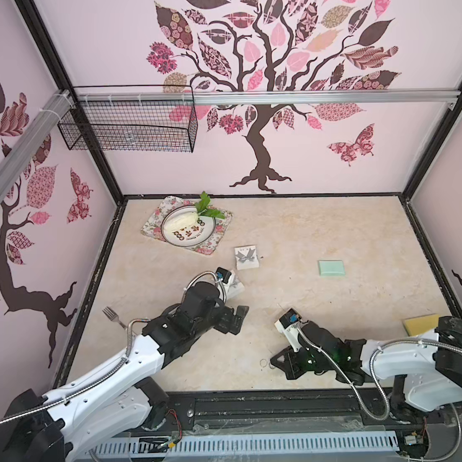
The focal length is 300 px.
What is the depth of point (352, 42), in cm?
84.2
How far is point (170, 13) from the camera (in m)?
0.780
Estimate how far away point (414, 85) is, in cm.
95.2
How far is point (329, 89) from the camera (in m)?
0.950
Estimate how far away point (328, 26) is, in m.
0.813
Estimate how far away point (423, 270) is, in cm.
101.8
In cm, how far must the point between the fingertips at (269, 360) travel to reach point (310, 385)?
12.0
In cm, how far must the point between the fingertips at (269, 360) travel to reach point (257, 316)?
13.5
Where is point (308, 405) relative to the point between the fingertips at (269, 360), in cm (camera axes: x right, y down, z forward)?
9.6, 9.4, -4.5
